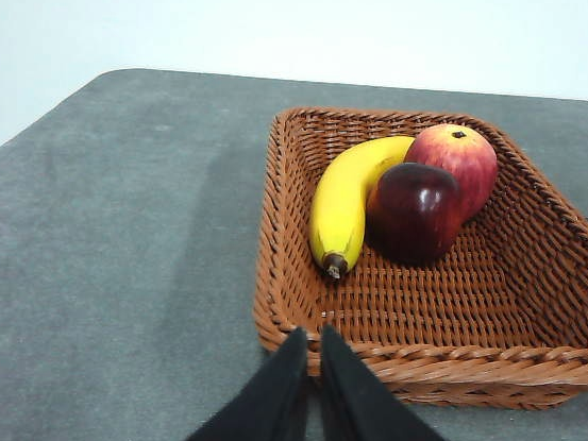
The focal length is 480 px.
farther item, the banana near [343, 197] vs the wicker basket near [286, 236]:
the banana
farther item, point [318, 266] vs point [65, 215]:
point [65, 215]
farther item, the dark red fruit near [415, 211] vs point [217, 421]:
the dark red fruit near [415, 211]
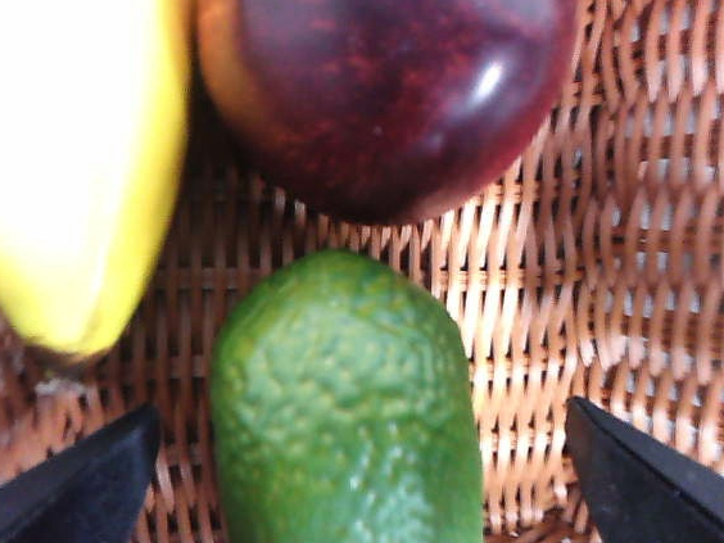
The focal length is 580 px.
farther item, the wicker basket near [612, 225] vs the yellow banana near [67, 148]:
the wicker basket
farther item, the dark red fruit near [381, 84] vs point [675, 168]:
point [675, 168]
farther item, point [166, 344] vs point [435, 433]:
point [166, 344]
